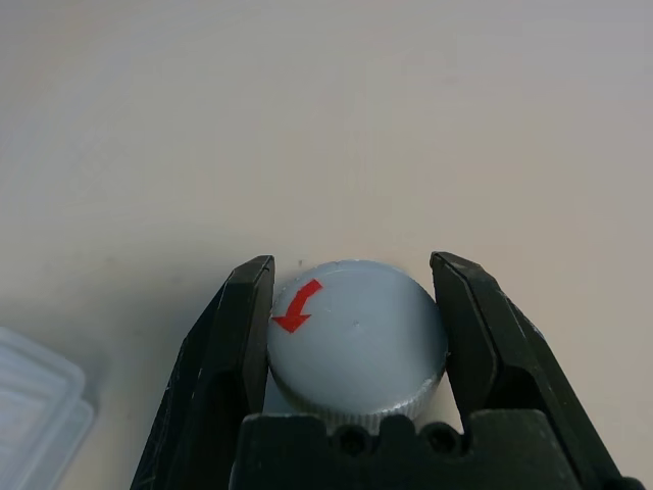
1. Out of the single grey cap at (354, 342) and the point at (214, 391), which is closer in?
The point at (214, 391)
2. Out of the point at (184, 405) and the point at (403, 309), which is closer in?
The point at (184, 405)
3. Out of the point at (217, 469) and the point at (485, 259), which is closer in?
The point at (217, 469)
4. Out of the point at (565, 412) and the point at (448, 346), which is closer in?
The point at (565, 412)
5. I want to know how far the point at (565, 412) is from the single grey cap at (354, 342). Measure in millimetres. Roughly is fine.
48 mm
